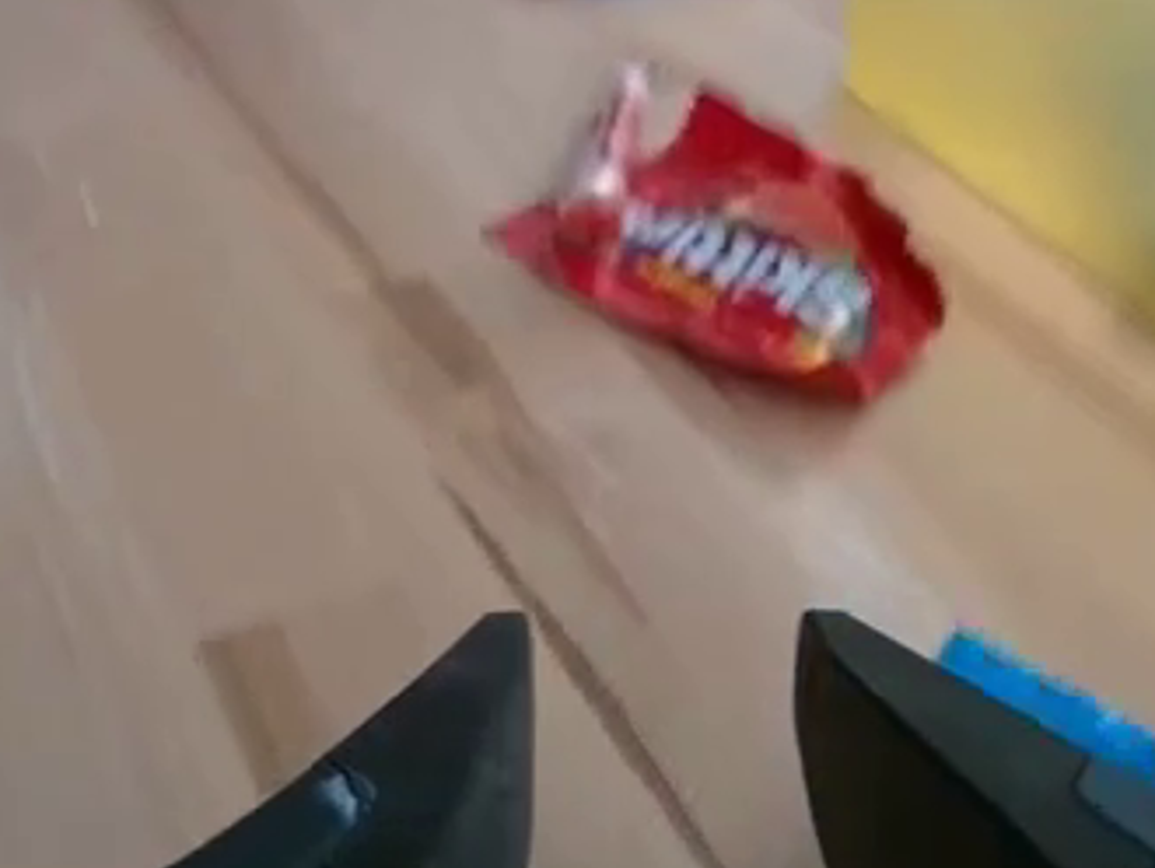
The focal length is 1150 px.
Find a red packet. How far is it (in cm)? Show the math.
Location: (719, 236)
Endpoints: (582, 156), (918, 351)
Apparent size = sqrt((918 - 582)^2 + (351 - 156)^2) = 388 px
Physical size: about 7.9 cm
Distance = focal length * physical size / apparent size = 1150 * 7.9 / 388 = 23.4 cm
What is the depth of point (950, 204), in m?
0.26
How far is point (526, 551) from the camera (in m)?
0.17
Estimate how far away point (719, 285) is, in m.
0.21
